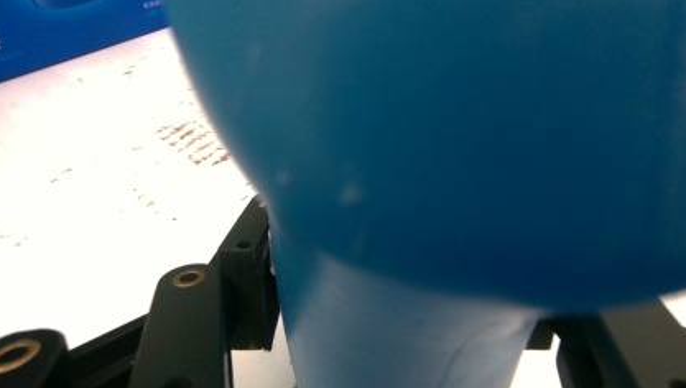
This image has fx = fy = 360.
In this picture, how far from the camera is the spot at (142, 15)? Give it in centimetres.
39.7 cm
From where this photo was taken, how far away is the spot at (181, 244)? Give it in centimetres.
19.6 cm
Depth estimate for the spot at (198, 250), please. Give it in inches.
7.6 in
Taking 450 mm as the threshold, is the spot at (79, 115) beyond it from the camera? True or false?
false
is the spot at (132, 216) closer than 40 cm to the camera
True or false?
true
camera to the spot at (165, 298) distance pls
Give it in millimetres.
66 mm
